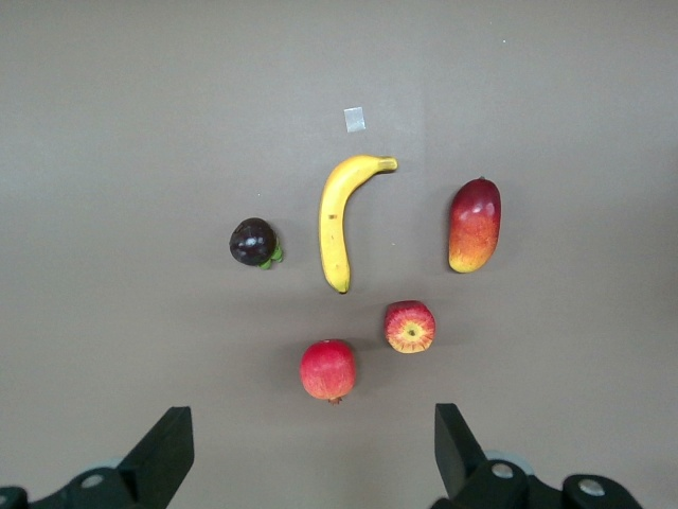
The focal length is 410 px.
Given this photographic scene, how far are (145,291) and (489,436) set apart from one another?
1.796ft

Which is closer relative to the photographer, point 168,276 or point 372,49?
point 372,49

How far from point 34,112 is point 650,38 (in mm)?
813

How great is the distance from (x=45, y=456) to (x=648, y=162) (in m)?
0.975

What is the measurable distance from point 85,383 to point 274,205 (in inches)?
15.58

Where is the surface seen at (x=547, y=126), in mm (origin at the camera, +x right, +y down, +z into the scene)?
(270, -174, 537)

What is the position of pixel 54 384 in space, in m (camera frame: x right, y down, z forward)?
(-0.434, 0.189, 0.613)

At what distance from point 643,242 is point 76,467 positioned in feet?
2.949

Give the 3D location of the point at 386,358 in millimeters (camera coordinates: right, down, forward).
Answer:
(63, 144, 592)

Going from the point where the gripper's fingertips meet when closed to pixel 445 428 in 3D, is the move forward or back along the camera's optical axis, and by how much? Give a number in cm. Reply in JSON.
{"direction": "back", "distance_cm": 3.1}

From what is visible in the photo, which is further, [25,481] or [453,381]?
[25,481]

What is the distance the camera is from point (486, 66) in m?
0.527

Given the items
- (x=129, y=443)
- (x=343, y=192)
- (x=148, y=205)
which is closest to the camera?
(x=343, y=192)

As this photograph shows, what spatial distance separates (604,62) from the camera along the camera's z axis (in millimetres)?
522

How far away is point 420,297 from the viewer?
1.895 ft

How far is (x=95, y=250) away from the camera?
0.579 m

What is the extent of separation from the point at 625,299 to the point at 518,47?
14.67 inches

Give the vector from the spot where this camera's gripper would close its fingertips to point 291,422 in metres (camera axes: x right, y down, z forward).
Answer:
(-0.065, 0.182, 0.448)

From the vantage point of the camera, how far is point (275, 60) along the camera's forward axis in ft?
1.751

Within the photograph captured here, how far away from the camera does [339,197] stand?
1.714 ft

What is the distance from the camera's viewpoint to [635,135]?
0.535 meters

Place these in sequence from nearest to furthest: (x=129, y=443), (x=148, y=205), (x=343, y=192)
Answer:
(x=343, y=192) → (x=148, y=205) → (x=129, y=443)

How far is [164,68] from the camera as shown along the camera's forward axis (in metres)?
0.538

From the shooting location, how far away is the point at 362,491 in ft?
2.057

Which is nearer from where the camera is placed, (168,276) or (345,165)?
(345,165)

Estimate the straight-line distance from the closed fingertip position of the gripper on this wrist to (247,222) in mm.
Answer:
399

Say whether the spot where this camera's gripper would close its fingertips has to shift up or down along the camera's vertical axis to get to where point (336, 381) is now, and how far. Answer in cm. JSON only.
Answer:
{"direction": "down", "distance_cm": 9.7}
